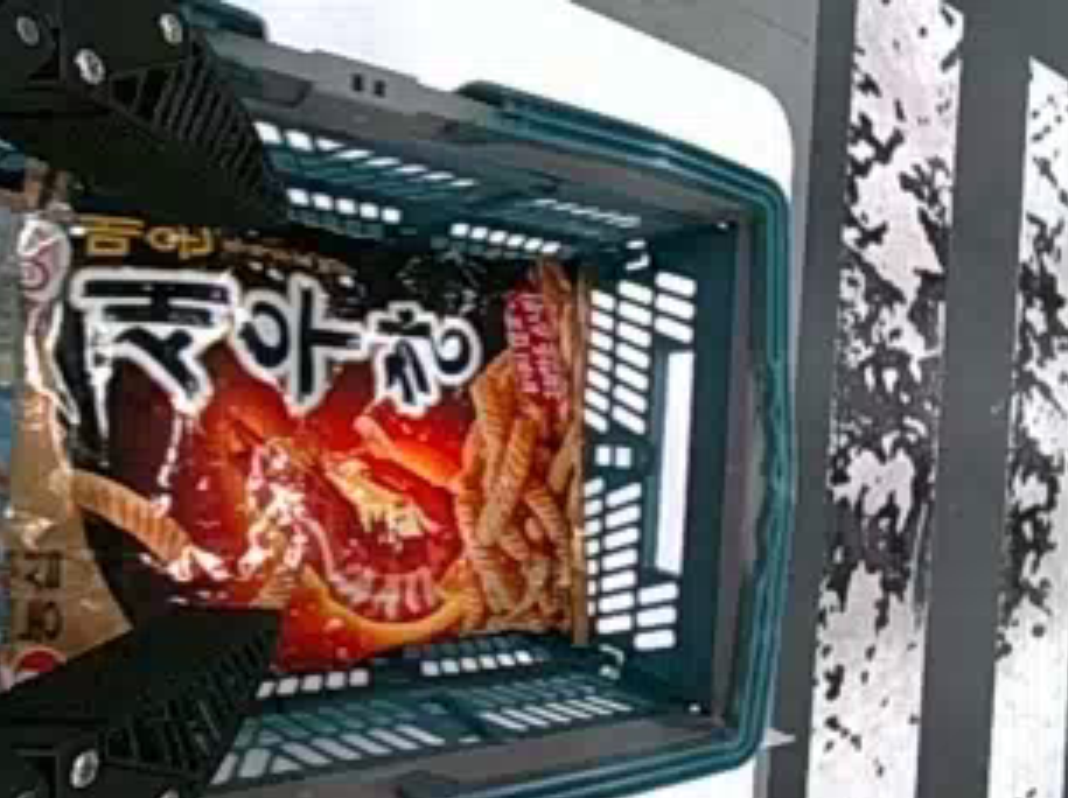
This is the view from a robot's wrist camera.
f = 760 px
- What would you say the width of the snack bag @ <306, 435> is? (Unit: centimeters) Tell me briefly.
- Just about 19.3 cm.
